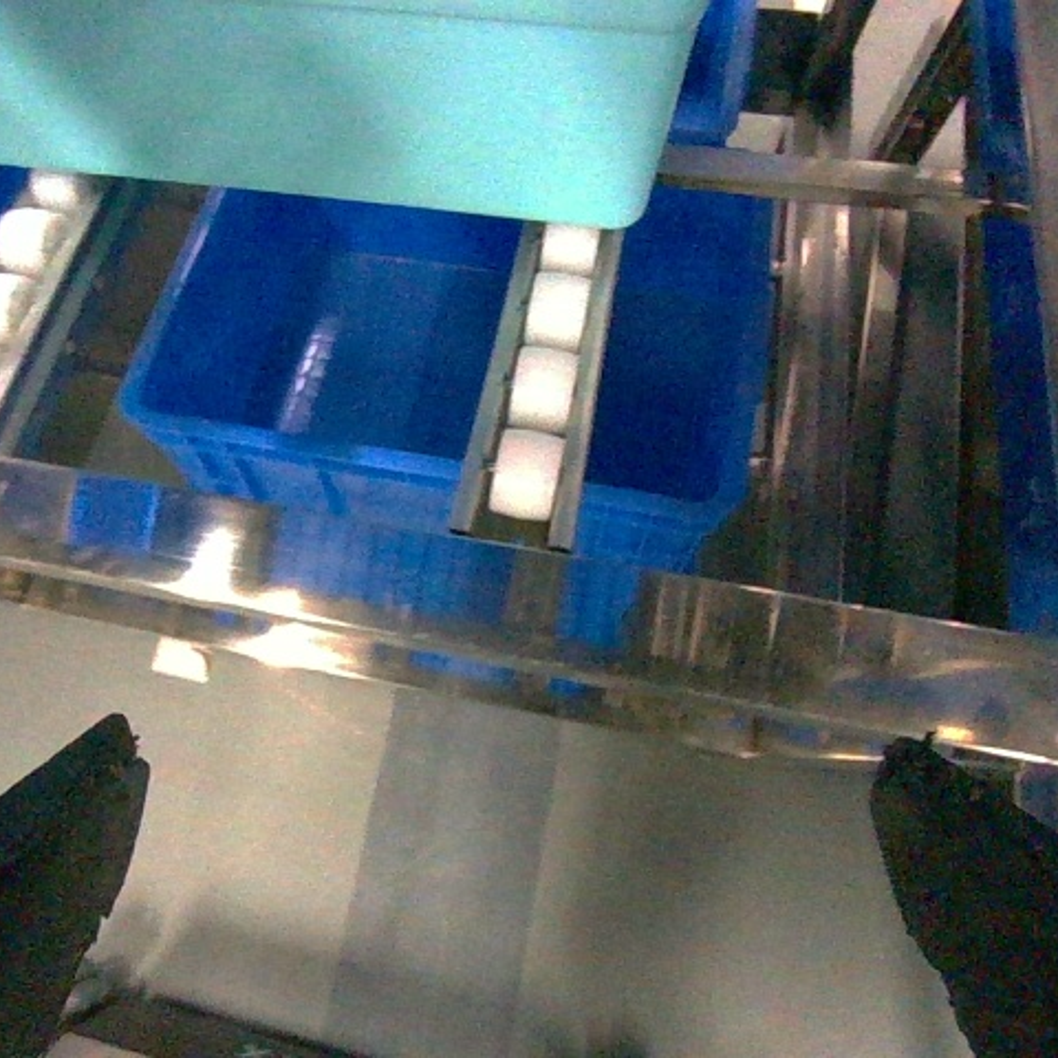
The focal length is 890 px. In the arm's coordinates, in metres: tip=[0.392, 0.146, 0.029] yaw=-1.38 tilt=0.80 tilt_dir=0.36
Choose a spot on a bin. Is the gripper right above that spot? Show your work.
Bin: pixel (303, 80)
Going straight down, the gripper lands at: (574, 779)
Gap right in the picture ≈ -0.080 m
Gap up in the picture ≈ 0.224 m
Picture right, in the arm's axes = (cos(yaw), sin(yaw)) = (cos(-1.38), sin(-1.38)) = (0.190, -0.982)
Picture up, in the arm's axes = (-sin(yaw), cos(yaw)) = (0.982, 0.190)
Move = gap right × picture right + gap up × picture up = -0.080 × (0.190, -0.982) + 0.224 × (0.982, 0.190) = (0.205, 0.121) m
New position = tip + move = (0.392, 0.146) + (0.205, 0.121) = (0.597, 0.267) m
Length of the move = √(0.205² + 0.121²) = 0.238 m
Lined up (within 0.02 m)? 0.238 ≥ 0.02, so no
